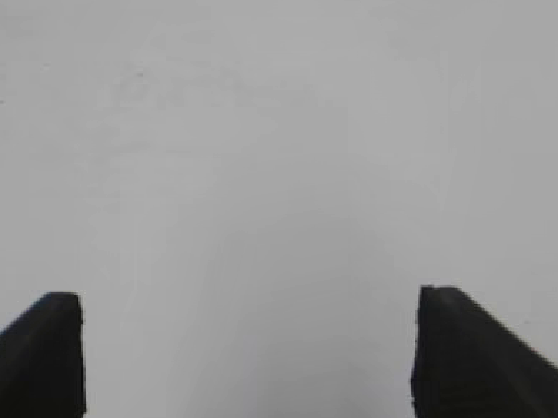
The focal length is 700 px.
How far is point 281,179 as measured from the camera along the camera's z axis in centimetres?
43.4

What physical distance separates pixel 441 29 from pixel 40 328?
47.5cm

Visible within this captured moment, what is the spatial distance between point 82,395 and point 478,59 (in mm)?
450

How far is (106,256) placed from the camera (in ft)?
1.295

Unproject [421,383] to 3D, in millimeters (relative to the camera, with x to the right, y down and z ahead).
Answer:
(24, 29, 120)

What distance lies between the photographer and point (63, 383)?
0.107 m

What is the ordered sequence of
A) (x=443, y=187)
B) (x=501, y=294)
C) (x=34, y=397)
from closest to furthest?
(x=34, y=397) → (x=501, y=294) → (x=443, y=187)

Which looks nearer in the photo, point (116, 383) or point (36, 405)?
point (36, 405)

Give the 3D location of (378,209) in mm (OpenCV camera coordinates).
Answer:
(60, 0, 425)

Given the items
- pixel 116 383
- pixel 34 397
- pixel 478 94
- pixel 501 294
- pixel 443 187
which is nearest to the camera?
pixel 34 397

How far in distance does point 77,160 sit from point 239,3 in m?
0.184

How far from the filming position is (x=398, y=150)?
453 millimetres

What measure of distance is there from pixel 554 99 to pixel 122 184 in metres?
0.298

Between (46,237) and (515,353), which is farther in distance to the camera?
(46,237)

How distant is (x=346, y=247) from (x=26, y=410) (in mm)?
323

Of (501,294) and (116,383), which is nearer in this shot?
(116,383)

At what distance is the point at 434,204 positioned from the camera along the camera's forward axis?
429 mm

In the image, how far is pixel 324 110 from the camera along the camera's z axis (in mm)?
469

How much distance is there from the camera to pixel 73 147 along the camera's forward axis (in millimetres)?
438

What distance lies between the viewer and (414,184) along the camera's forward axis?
0.438 m

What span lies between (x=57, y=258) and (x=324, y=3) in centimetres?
28.2

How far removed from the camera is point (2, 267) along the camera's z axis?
38.6cm

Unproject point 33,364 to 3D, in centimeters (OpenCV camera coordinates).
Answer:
(-3.3, 2.1, 9.5)
